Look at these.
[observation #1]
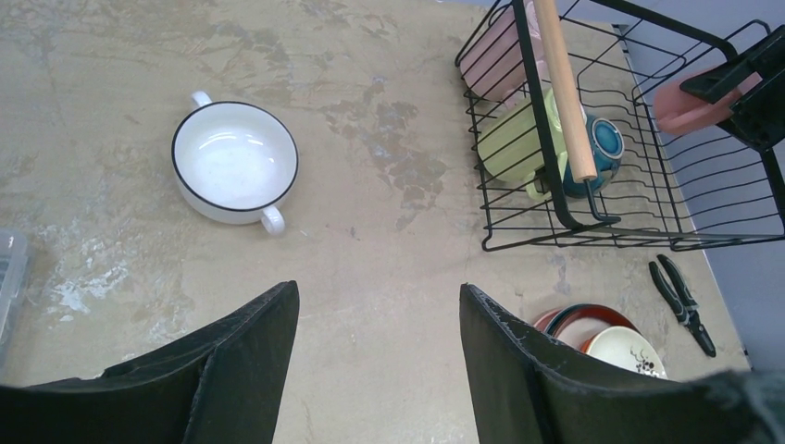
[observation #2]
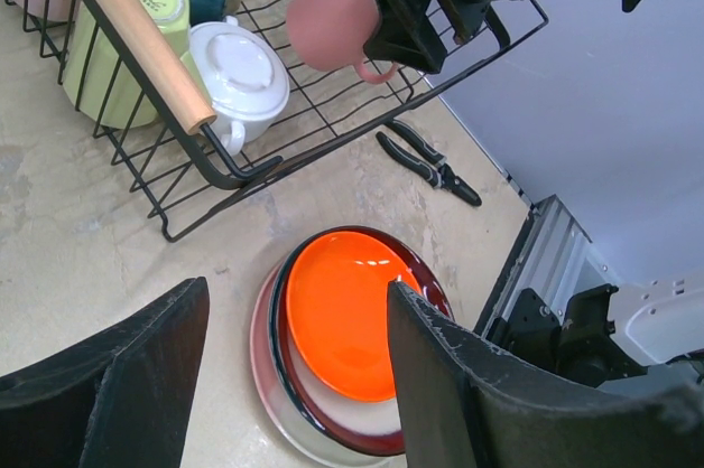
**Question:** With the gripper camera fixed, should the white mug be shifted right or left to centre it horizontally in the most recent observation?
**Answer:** Right

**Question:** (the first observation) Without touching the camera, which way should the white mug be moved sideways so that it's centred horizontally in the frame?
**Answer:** Right

